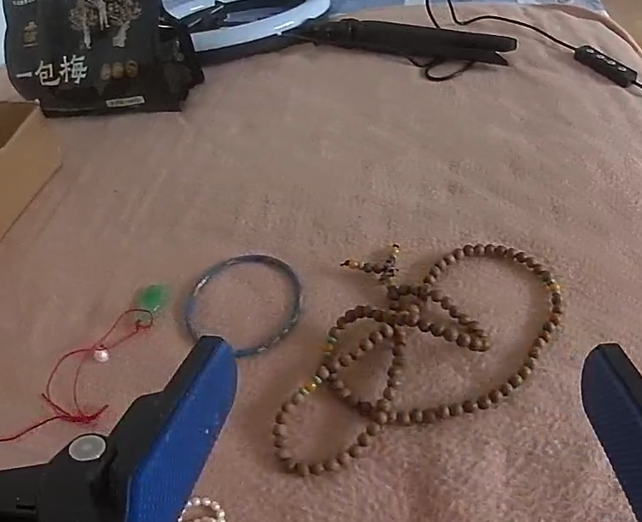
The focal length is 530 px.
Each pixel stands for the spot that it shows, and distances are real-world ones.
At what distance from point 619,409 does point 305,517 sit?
0.552 ft

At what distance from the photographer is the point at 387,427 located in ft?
0.791

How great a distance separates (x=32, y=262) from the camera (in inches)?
14.34

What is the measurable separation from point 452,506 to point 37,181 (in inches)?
16.51

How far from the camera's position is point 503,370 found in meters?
0.248

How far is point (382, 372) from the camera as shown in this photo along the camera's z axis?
0.262 metres

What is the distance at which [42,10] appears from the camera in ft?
1.543

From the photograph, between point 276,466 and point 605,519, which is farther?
point 276,466

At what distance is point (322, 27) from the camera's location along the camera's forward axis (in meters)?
0.534

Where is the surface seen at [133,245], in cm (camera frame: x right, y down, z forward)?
(-13.4, -0.8, 35.8)

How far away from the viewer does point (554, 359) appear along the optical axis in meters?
0.246

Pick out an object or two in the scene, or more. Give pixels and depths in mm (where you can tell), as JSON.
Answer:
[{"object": "ring light", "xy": [264, 17]}, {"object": "dark bangle", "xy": [242, 303]}, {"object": "pink blanket", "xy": [486, 154], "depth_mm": 367}, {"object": "brown bead necklace", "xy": [426, 359]}]

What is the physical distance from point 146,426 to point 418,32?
1.596 feet

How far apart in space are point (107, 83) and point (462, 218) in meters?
0.380

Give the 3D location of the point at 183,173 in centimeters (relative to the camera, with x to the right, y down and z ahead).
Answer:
(-11.3, -6.8, 41.2)

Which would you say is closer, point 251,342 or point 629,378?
point 629,378

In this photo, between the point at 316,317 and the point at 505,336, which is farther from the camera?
the point at 316,317

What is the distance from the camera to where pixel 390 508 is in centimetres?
21.4
